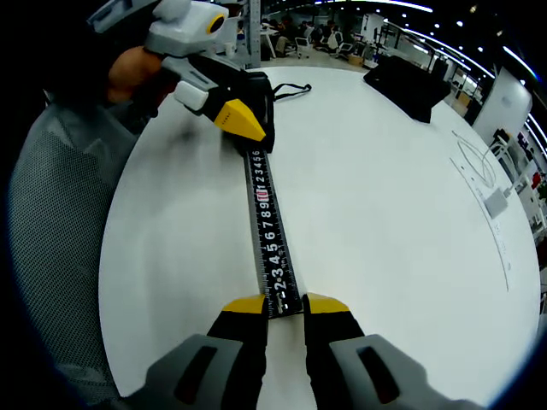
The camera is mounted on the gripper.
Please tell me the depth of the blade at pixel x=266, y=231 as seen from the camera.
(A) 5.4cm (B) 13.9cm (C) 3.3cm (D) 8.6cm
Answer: B
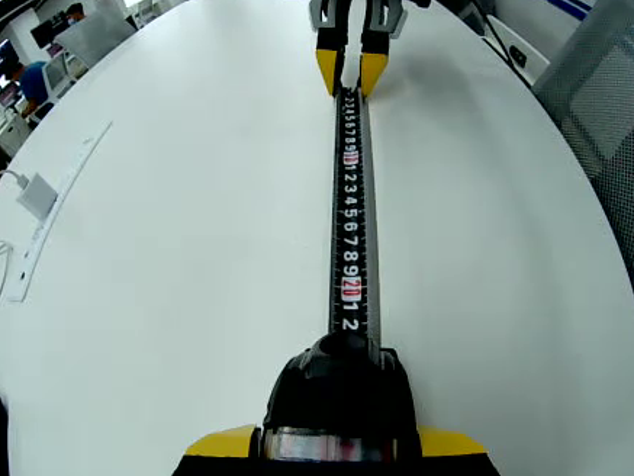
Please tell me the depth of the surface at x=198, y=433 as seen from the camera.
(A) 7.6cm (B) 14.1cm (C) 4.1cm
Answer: B
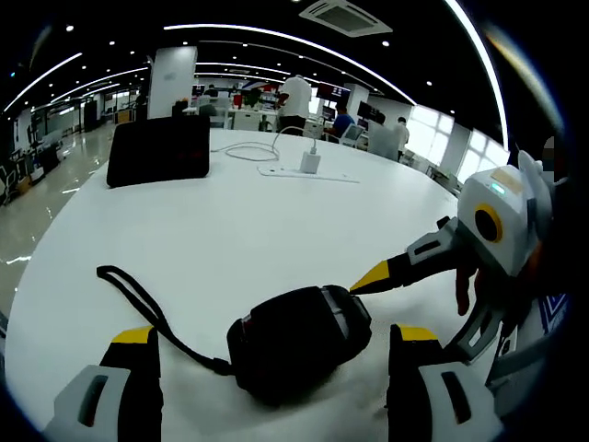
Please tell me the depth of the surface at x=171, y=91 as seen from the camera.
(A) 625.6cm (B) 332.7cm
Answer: B
